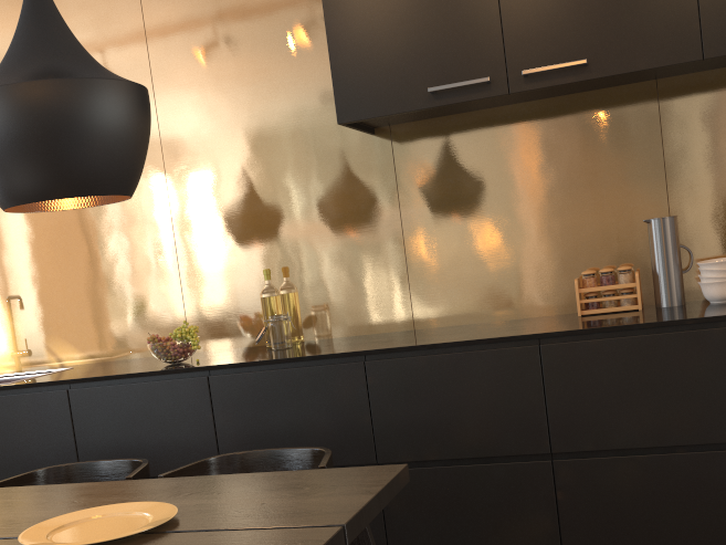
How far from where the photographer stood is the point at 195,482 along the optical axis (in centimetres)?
257

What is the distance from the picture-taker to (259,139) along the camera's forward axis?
4.35 meters

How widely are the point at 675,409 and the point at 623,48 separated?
4.09 feet

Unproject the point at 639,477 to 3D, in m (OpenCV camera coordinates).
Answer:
(0.93, 0.69, 3.27)

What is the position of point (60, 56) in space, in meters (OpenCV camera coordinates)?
(-0.62, -0.44, 2.04)

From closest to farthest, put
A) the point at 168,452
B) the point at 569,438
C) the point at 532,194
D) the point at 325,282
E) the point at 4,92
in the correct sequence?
1. the point at 4,92
2. the point at 569,438
3. the point at 168,452
4. the point at 532,194
5. the point at 325,282

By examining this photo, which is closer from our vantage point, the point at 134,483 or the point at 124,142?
the point at 124,142

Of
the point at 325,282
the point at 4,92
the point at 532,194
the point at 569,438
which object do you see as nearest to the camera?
the point at 4,92

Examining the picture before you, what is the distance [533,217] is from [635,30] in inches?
34.5

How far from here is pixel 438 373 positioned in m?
3.45

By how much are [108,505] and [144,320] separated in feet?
7.50

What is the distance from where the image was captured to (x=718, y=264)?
360 cm

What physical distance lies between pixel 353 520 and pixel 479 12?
2171 mm

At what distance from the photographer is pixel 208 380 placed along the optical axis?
371 cm

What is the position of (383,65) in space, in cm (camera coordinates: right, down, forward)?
(8, -76, 369)

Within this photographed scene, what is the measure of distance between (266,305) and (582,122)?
59.2 inches

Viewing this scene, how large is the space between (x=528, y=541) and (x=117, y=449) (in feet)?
5.39

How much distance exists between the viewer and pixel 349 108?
3.73 meters

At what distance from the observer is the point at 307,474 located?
249 centimetres

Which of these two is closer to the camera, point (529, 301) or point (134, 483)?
point (134, 483)

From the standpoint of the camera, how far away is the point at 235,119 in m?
4.38

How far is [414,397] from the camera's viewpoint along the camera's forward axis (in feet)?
11.4

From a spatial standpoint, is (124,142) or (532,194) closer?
(124,142)
